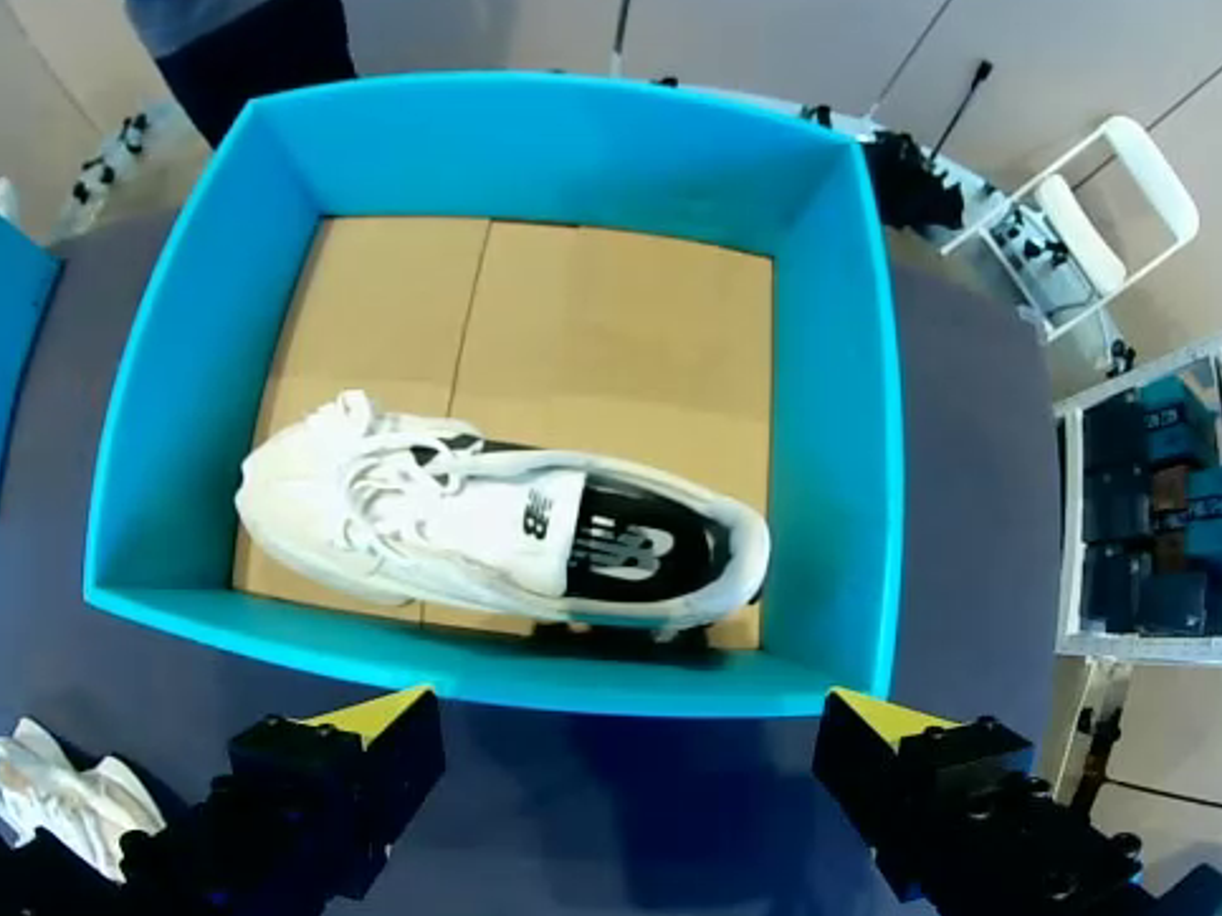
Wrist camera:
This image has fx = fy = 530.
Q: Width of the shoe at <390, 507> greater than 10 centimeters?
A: No
